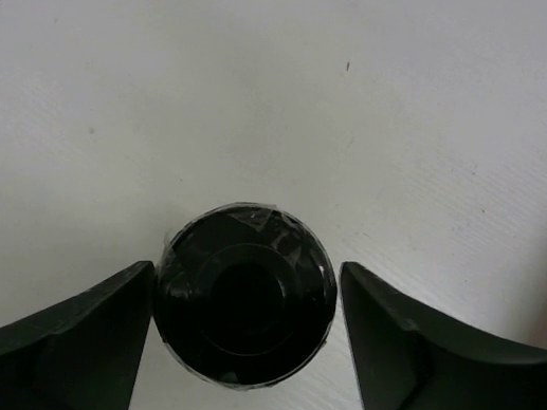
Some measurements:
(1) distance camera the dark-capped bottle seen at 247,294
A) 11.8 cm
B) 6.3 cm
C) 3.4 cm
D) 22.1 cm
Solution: A
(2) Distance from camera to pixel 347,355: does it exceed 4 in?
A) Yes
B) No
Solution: A
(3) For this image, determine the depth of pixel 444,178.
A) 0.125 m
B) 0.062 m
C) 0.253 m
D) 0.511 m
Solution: C
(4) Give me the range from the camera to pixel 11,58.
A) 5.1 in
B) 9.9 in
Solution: B
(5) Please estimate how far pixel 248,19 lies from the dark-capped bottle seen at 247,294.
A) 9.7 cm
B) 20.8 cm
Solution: B
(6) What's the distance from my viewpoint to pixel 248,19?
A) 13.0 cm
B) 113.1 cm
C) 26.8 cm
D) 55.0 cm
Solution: C
